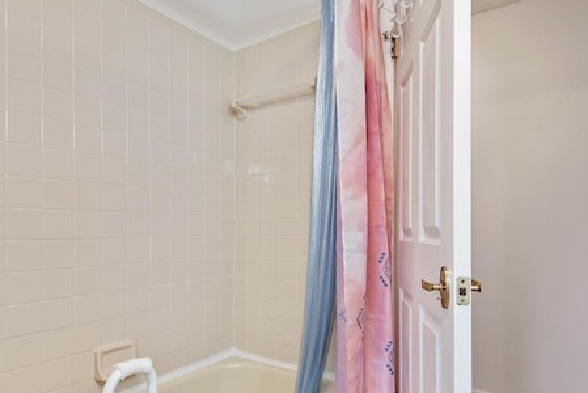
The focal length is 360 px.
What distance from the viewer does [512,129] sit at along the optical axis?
2.26 m

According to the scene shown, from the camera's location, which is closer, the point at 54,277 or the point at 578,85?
the point at 54,277

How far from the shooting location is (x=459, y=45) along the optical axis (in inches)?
35.7

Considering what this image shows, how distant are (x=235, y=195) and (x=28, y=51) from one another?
1098 mm

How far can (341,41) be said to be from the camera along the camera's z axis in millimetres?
1358

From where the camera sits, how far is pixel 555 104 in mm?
2167

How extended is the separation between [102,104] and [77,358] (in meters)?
0.99

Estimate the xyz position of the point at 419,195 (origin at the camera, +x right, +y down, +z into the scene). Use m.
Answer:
(0.40, 0.00, 1.21)

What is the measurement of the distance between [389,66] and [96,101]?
3.98ft

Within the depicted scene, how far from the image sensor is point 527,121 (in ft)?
7.32

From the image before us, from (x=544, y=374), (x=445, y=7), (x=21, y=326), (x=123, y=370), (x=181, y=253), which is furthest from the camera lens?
(x=544, y=374)

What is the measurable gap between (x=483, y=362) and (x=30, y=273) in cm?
243

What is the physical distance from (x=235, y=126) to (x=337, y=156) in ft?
2.86

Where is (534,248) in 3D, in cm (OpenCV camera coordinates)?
(138, 31, 215)

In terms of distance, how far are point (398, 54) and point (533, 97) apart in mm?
1158

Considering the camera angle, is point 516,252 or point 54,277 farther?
point 516,252

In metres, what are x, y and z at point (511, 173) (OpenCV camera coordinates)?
(1.28, -0.12, 2.25)

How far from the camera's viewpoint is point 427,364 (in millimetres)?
1068

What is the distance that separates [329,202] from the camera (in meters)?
1.39

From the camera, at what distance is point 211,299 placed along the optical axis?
185 cm

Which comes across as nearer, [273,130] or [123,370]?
[123,370]

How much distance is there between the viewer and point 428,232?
1108mm

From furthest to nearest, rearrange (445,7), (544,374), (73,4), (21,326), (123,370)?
(544,374) → (73,4) → (21,326) → (445,7) → (123,370)
